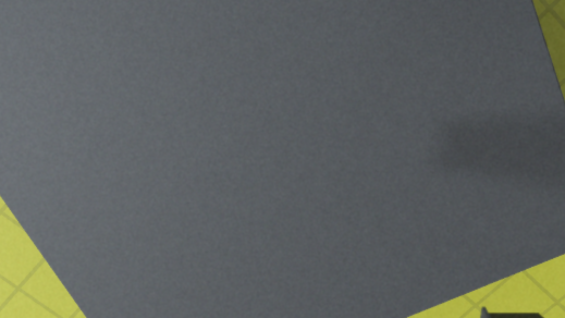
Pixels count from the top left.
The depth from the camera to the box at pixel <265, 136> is 17.7 centimeters.
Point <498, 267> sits 19.3 centimeters from the camera.
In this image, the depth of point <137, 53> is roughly 16.8 centimeters.
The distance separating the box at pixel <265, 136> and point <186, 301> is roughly 6.9 centimeters.
